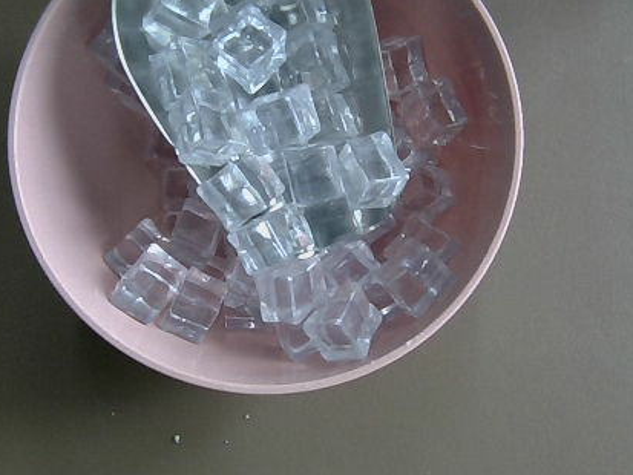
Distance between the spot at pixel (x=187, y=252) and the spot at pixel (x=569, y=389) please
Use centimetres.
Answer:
20.4
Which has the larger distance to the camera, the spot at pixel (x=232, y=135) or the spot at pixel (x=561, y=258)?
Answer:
spot at pixel (x=561, y=258)
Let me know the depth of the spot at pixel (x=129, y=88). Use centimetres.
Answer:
32.6
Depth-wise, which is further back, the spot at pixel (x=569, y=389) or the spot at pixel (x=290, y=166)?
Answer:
spot at pixel (x=569, y=389)
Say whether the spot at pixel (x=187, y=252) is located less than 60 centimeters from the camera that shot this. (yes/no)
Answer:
yes
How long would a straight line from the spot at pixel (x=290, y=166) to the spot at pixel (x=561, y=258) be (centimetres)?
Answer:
16.8
